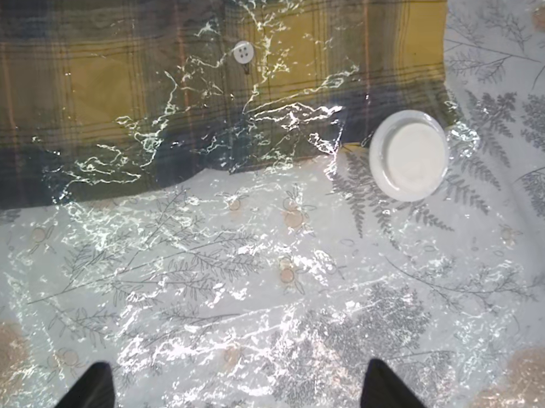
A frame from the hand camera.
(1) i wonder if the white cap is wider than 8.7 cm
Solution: no
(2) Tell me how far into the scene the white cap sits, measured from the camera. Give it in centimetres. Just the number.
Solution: 22.1
